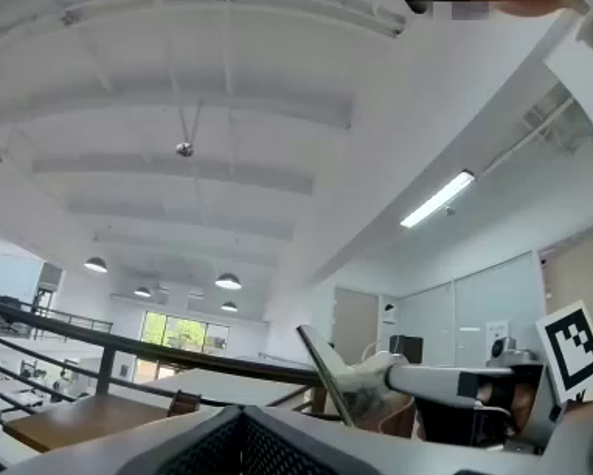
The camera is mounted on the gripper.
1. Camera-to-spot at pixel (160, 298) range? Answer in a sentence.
The estimated depth of the spot at pixel (160, 298) from the camera is 6.42 meters.
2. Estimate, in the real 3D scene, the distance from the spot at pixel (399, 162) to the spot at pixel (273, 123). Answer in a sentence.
Measured in 3D, the distance from the spot at pixel (399, 162) to the spot at pixel (273, 123) is 1.92 meters.
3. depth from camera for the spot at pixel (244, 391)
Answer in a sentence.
The spot at pixel (244, 391) sits 2.26 meters from the camera.
